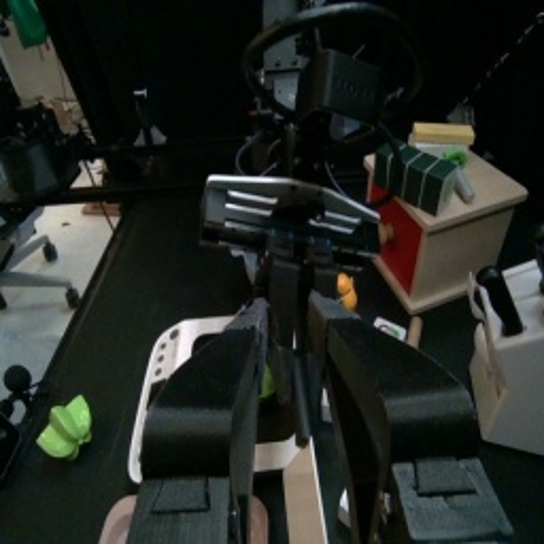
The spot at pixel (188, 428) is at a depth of 71 mm.
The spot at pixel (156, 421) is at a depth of 72 mm.
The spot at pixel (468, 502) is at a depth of 68 mm.
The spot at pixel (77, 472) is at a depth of 347 mm.
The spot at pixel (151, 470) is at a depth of 71 mm.
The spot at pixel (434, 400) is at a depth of 76 mm.
